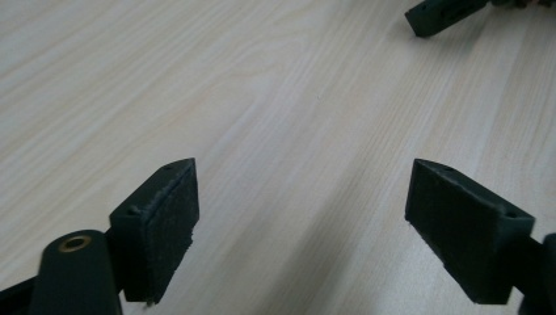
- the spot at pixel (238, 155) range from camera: 151 millimetres
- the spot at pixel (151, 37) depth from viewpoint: 192 millimetres
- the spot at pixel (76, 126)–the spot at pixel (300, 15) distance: 162 millimetres
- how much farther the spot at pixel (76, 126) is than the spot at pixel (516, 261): 93 millimetres
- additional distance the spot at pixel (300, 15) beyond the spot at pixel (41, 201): 67 millimetres
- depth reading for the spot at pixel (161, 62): 181 millimetres
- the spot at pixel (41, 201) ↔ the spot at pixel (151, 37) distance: 120 millimetres
